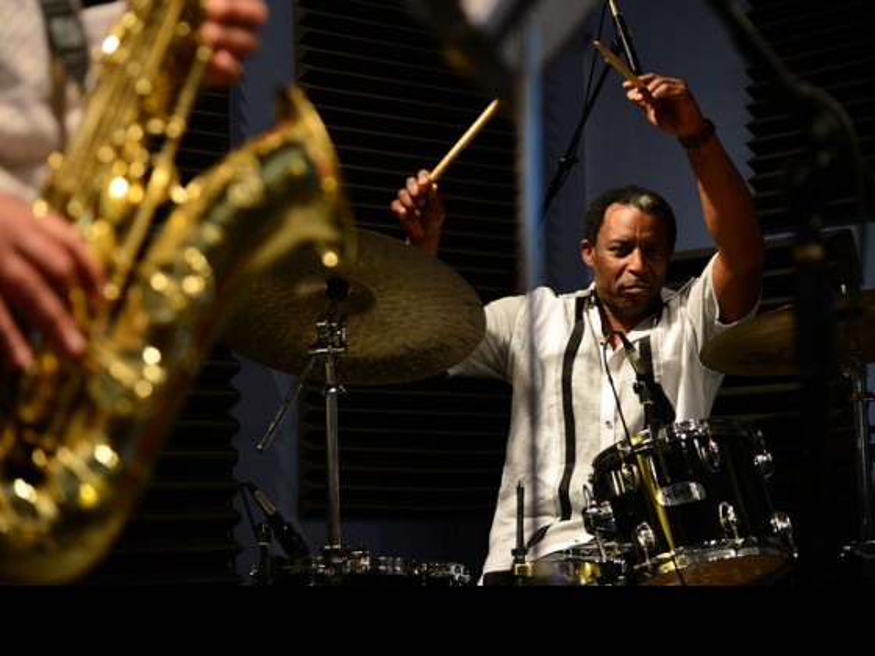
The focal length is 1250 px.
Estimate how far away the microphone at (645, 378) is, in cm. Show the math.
Edge pixels: (624, 334), (654, 431)
Actual size parallel to the image plane ≈ 25.5 cm
Apparent size = √((654 − 624)² + (431 − 334)²) = 102 px
Depth = focal length × actual size / apparent size = 1250 × 25.5 / 102 = 312.5 cm
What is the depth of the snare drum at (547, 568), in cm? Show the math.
Edge pixels: (483, 575), (626, 575)
Actual size parallel to the image plane ≈ 34.0 cm
Apparent size = 626 − 483 = 143 px
Depth = focal length × actual size / apparent size = 1250 × 34.0 / 143 = 297.2 cm
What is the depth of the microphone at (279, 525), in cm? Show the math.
Edge pixels: (250, 482), (302, 558)
Actual size parallel to the image plane ≈ 24.5 cm
Apparent size = √((302 − 250)² + (558 − 482)²) = 92 px
Depth = focal length × actual size / apparent size = 1250 × 24.5 / 92 = 332.9 cm
